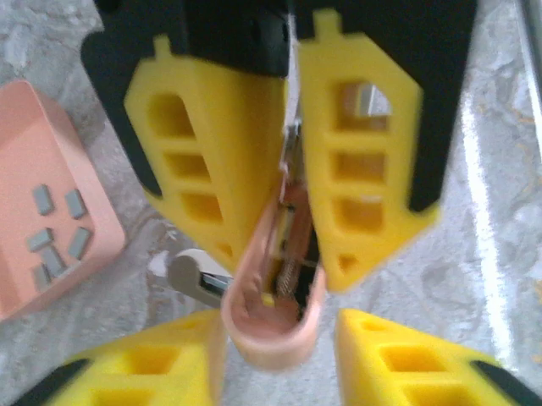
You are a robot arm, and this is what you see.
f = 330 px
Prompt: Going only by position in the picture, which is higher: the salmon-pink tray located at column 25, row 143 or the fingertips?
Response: the salmon-pink tray located at column 25, row 143

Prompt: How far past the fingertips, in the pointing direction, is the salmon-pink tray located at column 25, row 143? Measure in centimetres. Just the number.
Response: 24.7

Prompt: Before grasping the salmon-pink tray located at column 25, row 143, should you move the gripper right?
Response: no

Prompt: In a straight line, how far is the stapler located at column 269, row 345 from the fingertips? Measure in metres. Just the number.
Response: 0.024

